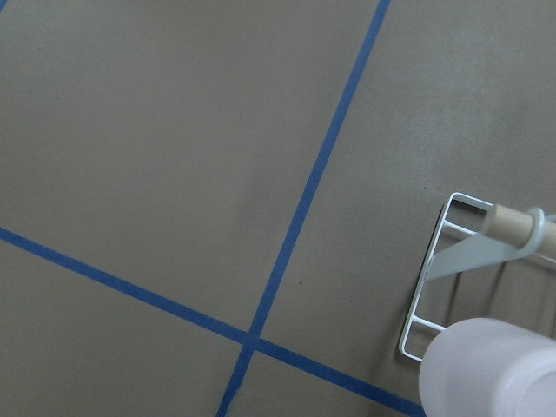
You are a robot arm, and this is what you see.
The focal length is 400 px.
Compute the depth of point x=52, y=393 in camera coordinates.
13.1 inches from the camera.

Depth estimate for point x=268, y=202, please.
Approximately 13.8 inches.

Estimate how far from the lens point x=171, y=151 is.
14.7 inches or so.

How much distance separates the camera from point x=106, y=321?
The camera is 13.4 inches from point x=106, y=321.

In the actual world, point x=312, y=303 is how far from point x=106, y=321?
They're about 6.9 inches apart.

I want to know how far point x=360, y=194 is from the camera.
Approximately 13.4 inches.

